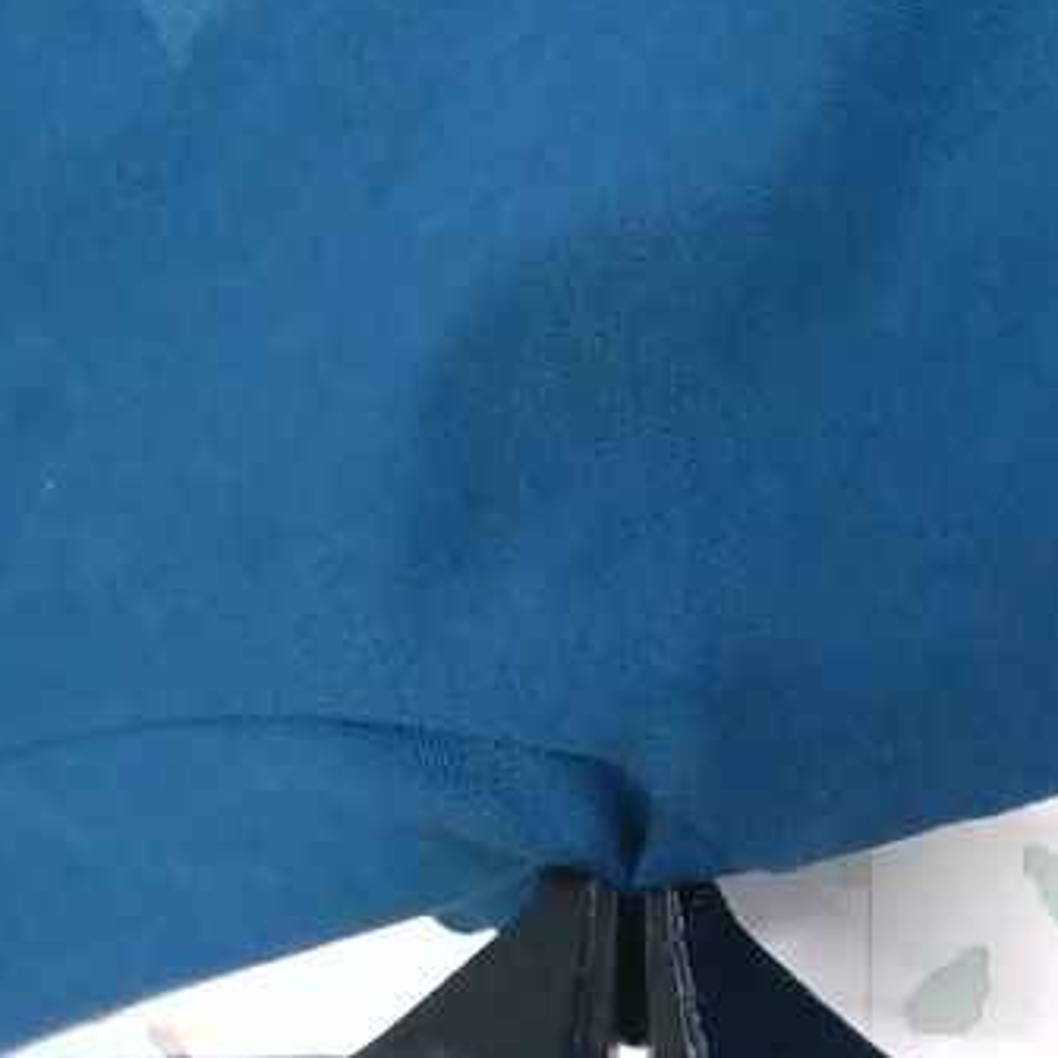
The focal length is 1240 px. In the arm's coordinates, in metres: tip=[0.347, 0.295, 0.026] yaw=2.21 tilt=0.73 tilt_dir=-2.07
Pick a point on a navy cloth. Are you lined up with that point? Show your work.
Navy cloth: at (294, 445)
Going straight down, the gripper lands at: (635, 856)
Offset right in the image: about -0.044 m
Offset up in the image: about 0.049 m
Image right, in the arm's axes = (cos(yaw), sin(yaw)) = (cos(2.21), sin(2.21)) = (-0.597, 0.803)
Image up, in the arm's axes = (-sin(yaw), cos(yaw)) = (-0.803, -0.597)
Move = offset right * image right + offset up * image up = -0.044 * (-0.597, 0.803) + 0.049 * (-0.803, -0.597) = (-0.013, -0.065) m
Goal = tip + move = (0.347, 0.295) + (-0.013, -0.065) = (0.334, 0.230) m
Length of the move = sqrt((-0.013)^2 + (-0.065)^2) = 0.066 m
Lined up (within 0.02 m)? 0.066 >= 0.02, so no
